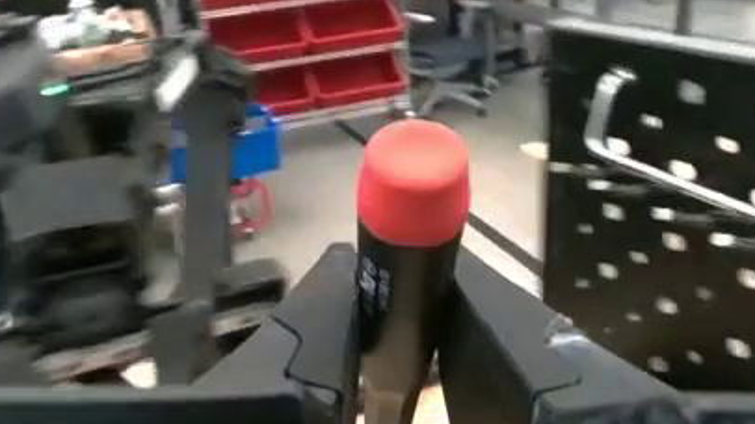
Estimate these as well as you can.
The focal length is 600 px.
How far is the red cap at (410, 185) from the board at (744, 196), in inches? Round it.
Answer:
6
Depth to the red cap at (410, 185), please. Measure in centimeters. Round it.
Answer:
7
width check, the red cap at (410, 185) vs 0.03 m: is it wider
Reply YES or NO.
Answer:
NO
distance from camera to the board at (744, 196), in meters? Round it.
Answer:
0.17
